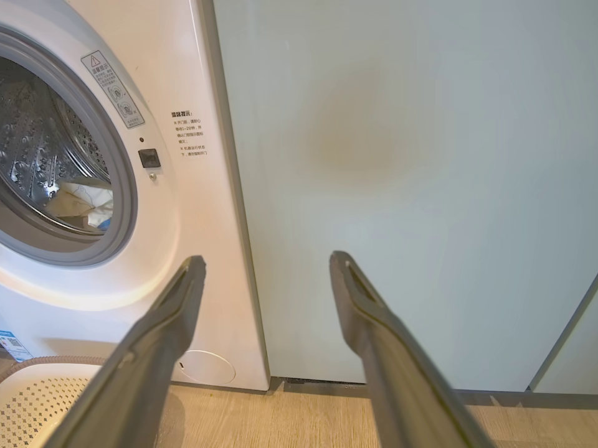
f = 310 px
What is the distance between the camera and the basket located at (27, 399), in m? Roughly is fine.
0.49 m
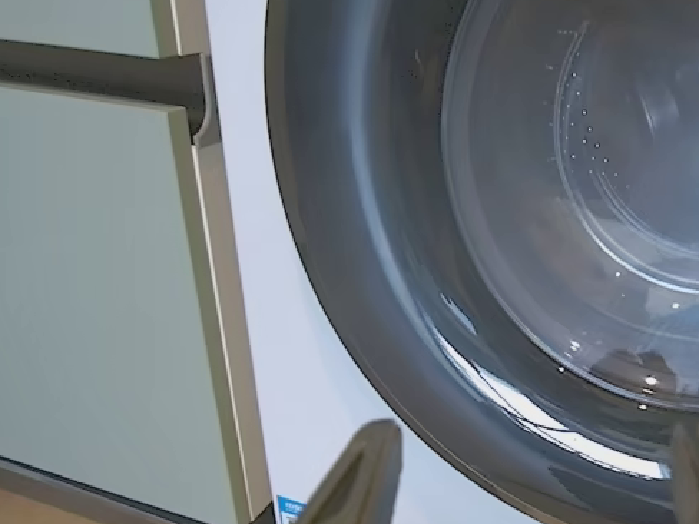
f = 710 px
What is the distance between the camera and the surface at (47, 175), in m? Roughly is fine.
0.58 m
